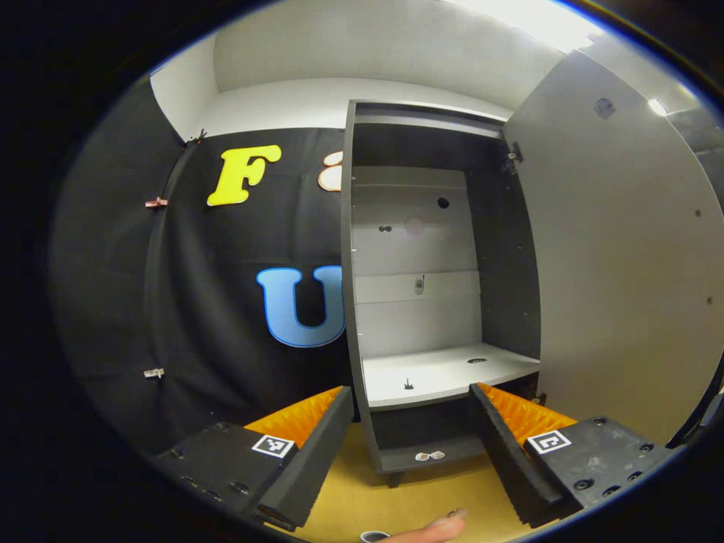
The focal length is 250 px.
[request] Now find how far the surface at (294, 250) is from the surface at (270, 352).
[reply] Estimated: 422 mm.
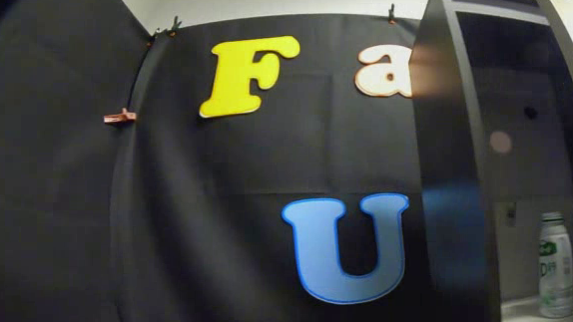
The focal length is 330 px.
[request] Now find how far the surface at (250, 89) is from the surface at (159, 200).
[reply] Estimated: 442 mm.
